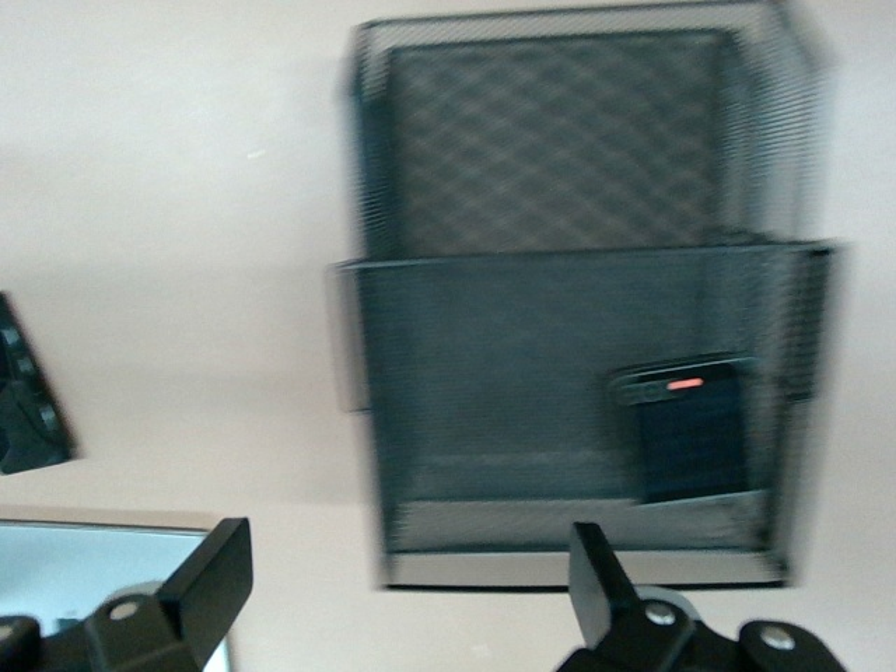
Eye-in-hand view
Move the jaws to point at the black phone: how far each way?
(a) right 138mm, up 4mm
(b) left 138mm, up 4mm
(a)
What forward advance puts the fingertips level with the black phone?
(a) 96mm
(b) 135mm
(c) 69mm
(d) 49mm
(b)
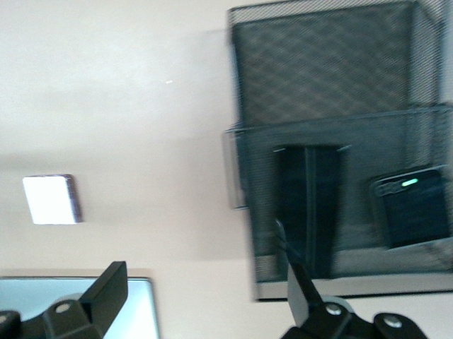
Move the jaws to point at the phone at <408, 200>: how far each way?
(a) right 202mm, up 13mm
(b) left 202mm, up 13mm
(a)
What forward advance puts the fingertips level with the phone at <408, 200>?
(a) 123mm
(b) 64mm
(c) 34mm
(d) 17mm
(a)
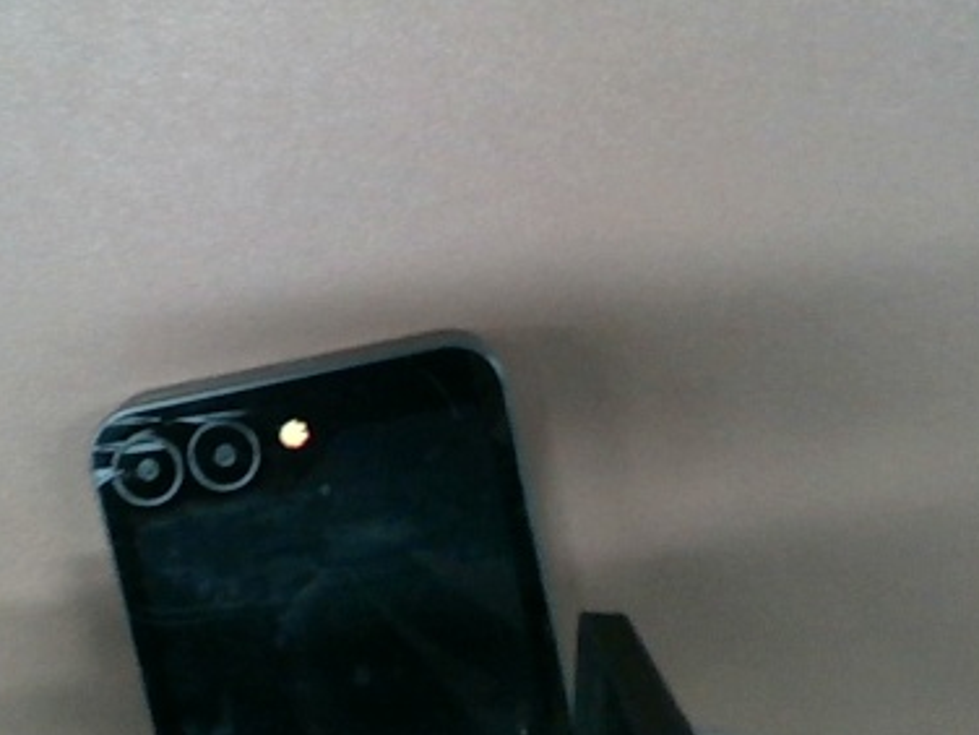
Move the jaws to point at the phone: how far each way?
right 6mm, up 10mm
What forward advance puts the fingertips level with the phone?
7mm
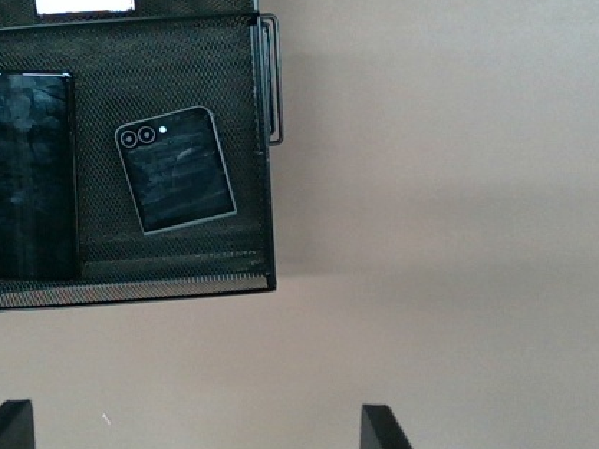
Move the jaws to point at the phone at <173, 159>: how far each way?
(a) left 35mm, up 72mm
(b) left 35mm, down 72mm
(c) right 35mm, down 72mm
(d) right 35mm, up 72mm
(a)
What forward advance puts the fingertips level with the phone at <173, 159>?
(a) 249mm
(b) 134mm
(a)
